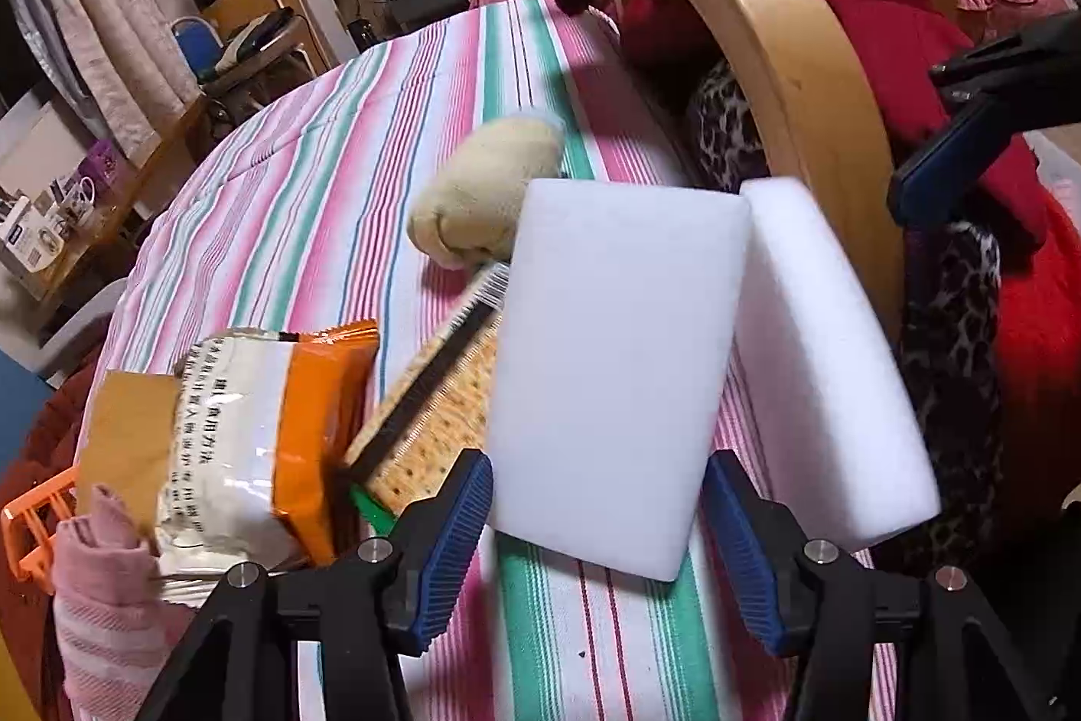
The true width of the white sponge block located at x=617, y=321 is 5.3 cm.
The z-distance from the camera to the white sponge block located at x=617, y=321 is 10.4 cm.
